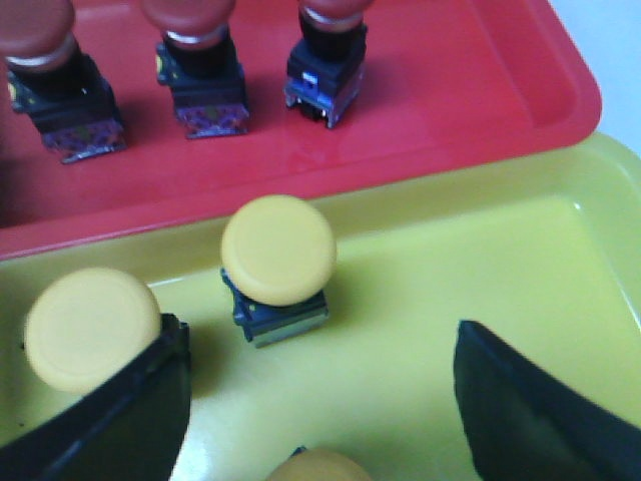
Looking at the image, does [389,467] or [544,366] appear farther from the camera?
[544,366]

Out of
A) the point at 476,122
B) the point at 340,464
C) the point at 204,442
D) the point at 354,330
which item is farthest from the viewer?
the point at 476,122

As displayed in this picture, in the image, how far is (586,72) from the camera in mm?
263

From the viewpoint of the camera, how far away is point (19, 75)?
205mm

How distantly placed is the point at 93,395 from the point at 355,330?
15.7 centimetres

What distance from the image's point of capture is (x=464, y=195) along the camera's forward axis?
25.0 centimetres

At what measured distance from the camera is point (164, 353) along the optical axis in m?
0.099

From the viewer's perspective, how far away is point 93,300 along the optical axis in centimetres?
15.0

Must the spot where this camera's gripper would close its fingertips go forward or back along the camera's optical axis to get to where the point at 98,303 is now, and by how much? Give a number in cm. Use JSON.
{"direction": "forward", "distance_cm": 3.3}

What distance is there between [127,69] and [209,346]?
165 millimetres

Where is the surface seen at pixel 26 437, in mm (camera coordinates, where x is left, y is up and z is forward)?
(43, -31, 73)

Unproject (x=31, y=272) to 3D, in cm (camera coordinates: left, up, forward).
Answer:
(11.9, -1.8, 20.8)

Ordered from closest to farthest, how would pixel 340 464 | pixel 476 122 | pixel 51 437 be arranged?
pixel 51 437 < pixel 340 464 < pixel 476 122

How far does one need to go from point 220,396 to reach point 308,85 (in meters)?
0.155

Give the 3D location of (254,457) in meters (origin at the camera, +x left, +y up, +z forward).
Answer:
(0.026, -0.094, 0.205)

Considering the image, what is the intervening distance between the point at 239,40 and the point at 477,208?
6.70 inches

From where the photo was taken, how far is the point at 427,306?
0.784ft

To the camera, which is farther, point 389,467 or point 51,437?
point 389,467

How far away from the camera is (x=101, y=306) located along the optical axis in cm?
14.9

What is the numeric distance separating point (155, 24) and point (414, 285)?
0.163 m

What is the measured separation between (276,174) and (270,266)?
110 millimetres

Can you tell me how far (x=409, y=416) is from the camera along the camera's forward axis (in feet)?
0.713

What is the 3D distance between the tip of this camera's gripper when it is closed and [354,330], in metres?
0.116

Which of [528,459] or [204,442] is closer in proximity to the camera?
[528,459]

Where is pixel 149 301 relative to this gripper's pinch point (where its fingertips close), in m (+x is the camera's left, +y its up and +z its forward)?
(0.055, 0.010, 0.036)

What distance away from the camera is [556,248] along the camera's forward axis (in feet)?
0.847

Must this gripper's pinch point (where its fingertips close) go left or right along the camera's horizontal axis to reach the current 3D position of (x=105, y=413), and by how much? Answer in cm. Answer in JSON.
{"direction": "left", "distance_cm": 3.7}
